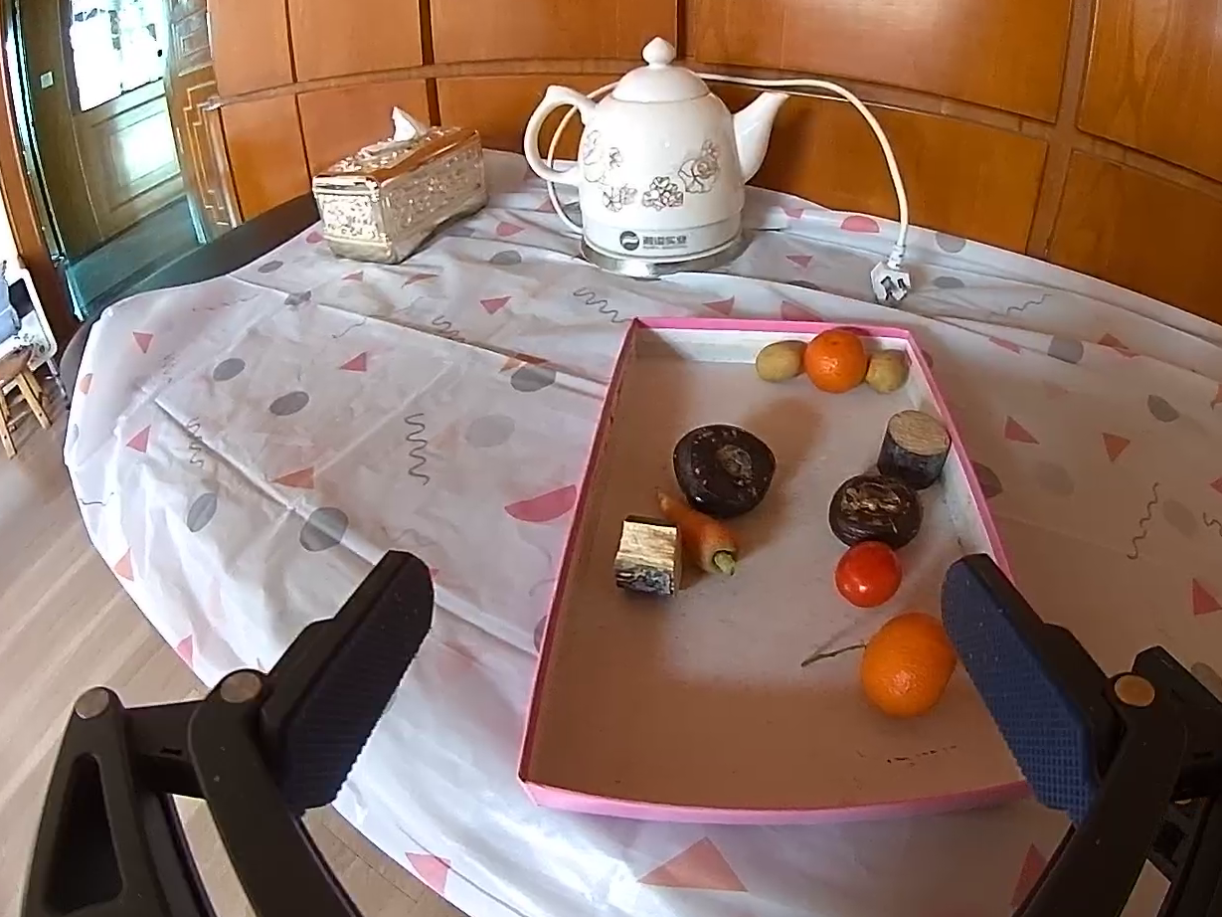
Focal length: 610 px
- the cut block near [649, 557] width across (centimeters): 2.7
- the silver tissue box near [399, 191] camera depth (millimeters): 537
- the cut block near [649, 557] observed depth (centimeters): 24.1
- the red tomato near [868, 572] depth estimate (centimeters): 24.2
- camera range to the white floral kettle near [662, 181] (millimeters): 474
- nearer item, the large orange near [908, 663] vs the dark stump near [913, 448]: large orange
